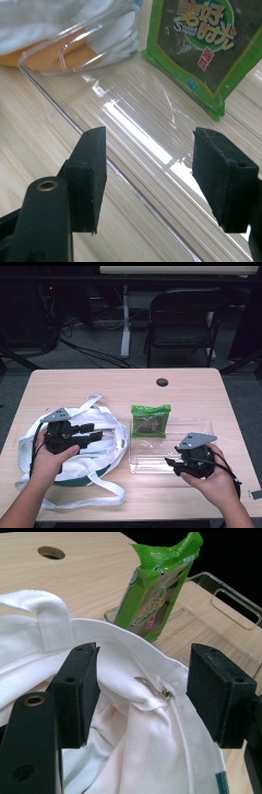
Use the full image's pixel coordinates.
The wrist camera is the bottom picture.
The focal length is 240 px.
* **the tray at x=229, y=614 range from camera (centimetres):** 49
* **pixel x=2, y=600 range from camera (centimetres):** 15
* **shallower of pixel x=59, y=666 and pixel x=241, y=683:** pixel x=241, y=683
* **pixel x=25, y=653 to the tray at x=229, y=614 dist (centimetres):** 43
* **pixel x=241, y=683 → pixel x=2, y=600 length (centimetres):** 15
